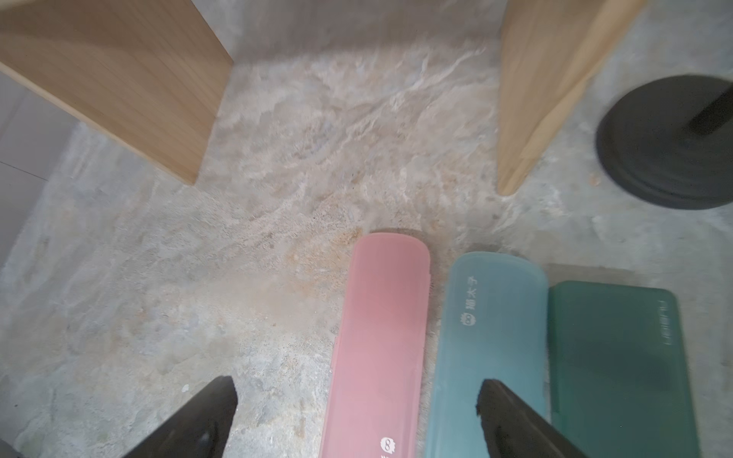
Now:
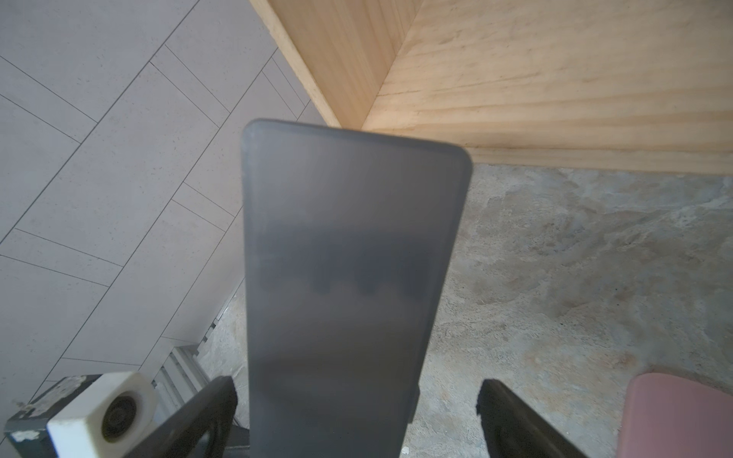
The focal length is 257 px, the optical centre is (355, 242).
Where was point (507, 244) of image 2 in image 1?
[275, 155]
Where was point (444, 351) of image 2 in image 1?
[220, 277]
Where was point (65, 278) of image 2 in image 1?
out of view
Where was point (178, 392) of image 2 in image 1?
out of view
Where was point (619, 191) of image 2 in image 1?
[358, 87]
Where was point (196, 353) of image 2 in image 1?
out of view
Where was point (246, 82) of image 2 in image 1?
out of view
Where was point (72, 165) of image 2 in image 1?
out of view
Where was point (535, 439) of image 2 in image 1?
on the gripper
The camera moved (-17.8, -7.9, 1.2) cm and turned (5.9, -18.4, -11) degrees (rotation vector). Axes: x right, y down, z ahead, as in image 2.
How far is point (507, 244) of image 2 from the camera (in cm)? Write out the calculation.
Same point in image 1: (275, 155)
Lens distortion: small
Without the rotation = (275, 155) rotated by (-5.9, 18.4, 11) degrees = (375, 181)
Disparity in x = 375 - 507 = -132 px
Pixels from centre = 375 - 355 = 20 px
Depth = (focal length × move right - pixels from centre × move ahead) / disparity = (257 × (-17.8) - 20 × 1.2) / (-132) = (-4574.6 - 24) / (-132) = -4598.6 / (-132) = 34.8 cm
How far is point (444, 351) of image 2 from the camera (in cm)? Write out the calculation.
Same point in image 1: (220, 277)
Lens distortion: small
Without the rotation = (220, 277) rotated by (-5.9, 18.4, 11) degrees = (305, 283)
Disparity in x = 305 - 444 = -139 px
Pixels from centre = 305 - 355 = -50 px
Depth = (focal length × move right - pixels from centre × move ahead) / disparity = (257 × (-17.8) - (-50) × 1.2) / (-139) = (-4574.6 - (-60)) / (-139) = -4514.6 / (-139) = 32.5 cm
